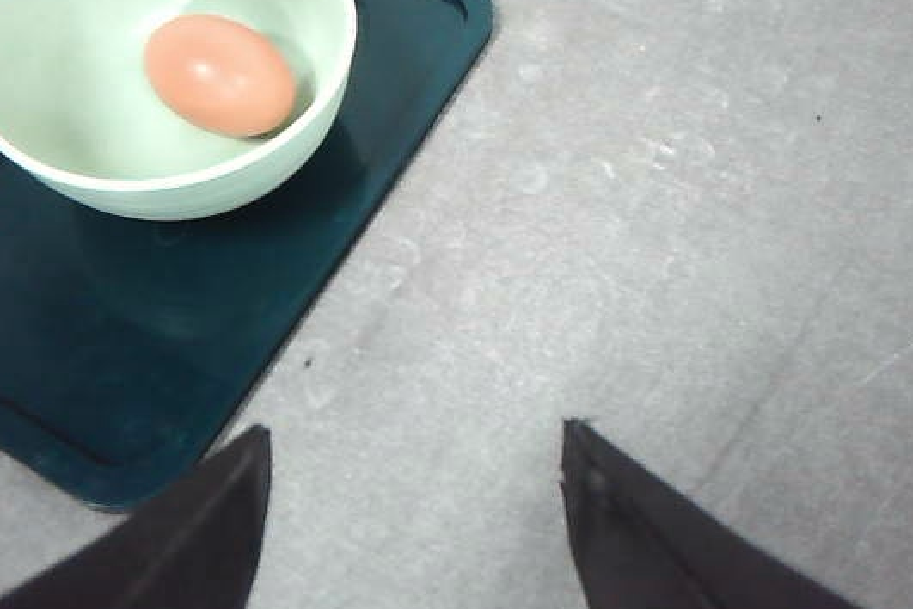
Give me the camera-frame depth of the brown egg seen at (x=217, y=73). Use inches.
about 11 in
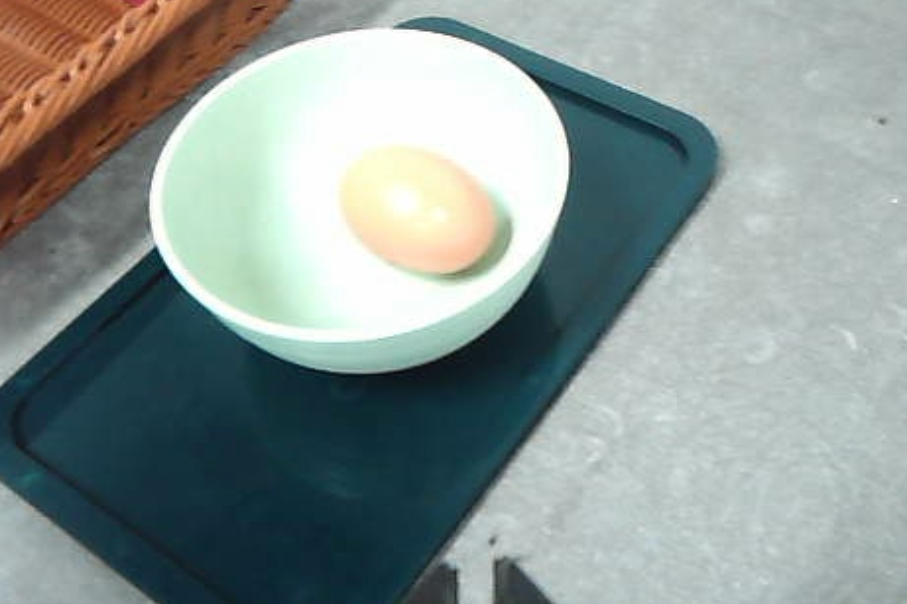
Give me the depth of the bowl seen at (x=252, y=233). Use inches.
about 13 in
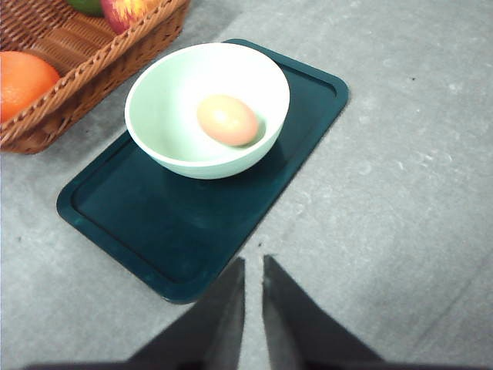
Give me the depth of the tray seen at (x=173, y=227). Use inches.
about 11 in
